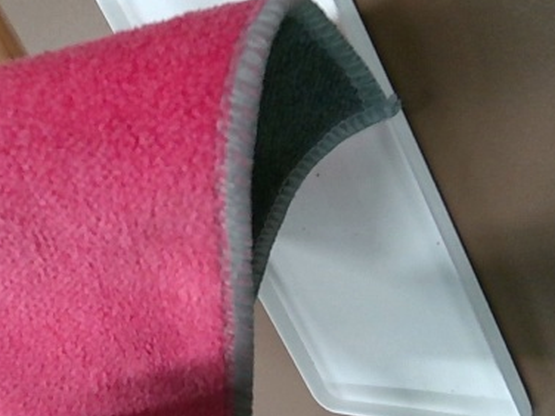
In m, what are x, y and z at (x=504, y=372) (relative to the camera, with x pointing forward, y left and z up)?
(0.210, -0.079, -0.059)

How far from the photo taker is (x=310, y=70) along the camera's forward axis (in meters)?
0.15

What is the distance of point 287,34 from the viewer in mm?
136

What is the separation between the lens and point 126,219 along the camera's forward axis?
4.51 inches

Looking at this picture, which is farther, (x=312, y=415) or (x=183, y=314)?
(x=312, y=415)

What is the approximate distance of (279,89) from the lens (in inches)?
5.87

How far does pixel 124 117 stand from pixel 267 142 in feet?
0.18

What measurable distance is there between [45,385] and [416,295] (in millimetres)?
141

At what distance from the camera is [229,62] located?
0.345 ft

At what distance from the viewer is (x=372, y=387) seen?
0.871 feet

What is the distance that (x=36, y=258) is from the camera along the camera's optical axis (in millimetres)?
122

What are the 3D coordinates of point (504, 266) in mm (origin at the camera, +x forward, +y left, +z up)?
(197, -74, -19)

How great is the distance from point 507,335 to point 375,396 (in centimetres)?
7.9

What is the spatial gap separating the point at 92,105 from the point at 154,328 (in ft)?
0.17

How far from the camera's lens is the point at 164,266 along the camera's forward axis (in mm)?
119

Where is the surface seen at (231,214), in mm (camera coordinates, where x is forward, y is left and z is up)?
(111, 9, -1)

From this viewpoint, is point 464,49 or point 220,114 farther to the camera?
point 464,49

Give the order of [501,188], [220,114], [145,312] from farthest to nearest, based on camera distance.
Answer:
[501,188] > [145,312] > [220,114]

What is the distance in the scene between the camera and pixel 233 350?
126mm

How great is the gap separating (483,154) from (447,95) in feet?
0.07

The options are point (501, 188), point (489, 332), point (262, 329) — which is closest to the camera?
point (501, 188)

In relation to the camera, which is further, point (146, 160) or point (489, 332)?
point (489, 332)
